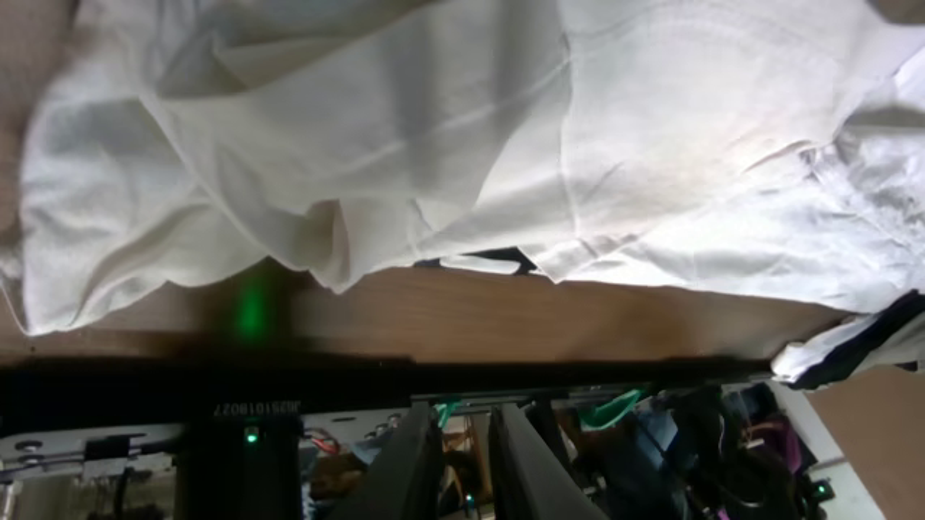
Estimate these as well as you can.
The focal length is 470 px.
How far is the white cloth seen at (354, 137) from where the picture was taken? 9.0cm or so.
How far laterally do the gripper fingers have to travel to be aligned with the white cloth seen at (354, 137)? Roughly 2.0cm to the left for the white cloth seen at (354, 137).
To aim at the white cloth seen at (354, 137), must I shift up or down in what my camera sees? It has to go up to point at the white cloth seen at (354, 137).
